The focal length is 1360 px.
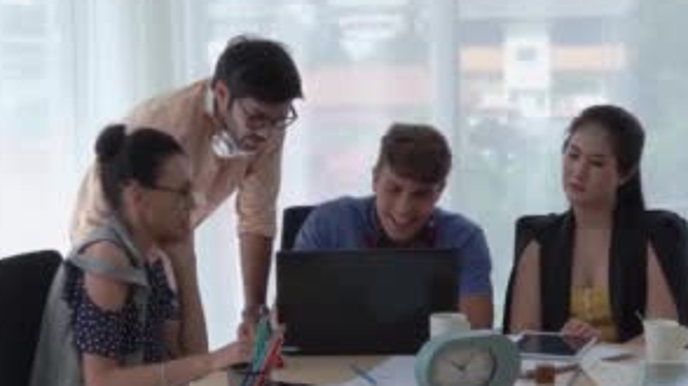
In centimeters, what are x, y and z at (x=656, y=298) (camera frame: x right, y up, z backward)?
(68, -23, -304)

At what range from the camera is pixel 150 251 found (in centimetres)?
258

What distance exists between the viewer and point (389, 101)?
4180mm

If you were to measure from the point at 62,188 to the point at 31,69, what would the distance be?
414mm

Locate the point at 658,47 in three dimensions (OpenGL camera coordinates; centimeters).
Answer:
(88, 41, -387)

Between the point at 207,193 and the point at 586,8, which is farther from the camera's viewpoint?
the point at 586,8

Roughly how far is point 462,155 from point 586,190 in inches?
42.1

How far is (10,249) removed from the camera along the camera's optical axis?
13.3 feet

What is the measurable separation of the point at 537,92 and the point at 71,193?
150cm

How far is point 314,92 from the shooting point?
4257 millimetres

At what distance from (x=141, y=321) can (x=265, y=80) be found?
1.96 ft

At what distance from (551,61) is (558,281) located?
3.49 feet

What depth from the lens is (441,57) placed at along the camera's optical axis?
162 inches

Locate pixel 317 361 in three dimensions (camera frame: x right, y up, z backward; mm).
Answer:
(-53, -329, -2668)

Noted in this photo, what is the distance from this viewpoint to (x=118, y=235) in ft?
8.09

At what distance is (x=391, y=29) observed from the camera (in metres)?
4.16

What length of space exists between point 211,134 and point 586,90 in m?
1.32

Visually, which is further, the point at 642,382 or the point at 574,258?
the point at 574,258

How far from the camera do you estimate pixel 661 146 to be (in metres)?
3.90

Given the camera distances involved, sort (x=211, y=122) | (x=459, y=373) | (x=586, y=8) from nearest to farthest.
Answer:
(x=459, y=373)
(x=211, y=122)
(x=586, y=8)

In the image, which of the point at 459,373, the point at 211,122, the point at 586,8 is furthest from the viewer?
the point at 586,8

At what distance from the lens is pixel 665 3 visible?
386 cm

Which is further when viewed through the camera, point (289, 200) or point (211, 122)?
point (289, 200)
